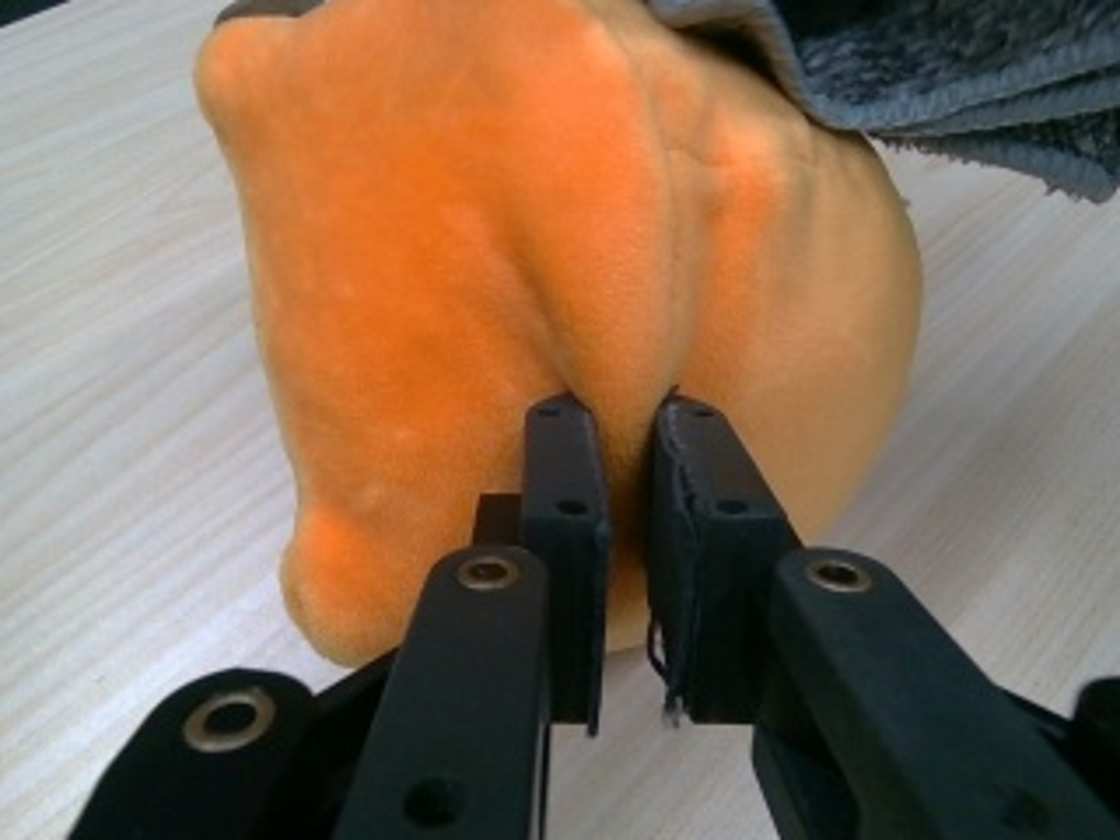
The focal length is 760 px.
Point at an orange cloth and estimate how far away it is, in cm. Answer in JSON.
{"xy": [512, 225], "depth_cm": 9.7}
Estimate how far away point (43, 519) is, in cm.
19.4
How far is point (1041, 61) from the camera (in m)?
0.12
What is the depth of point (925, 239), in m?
0.24
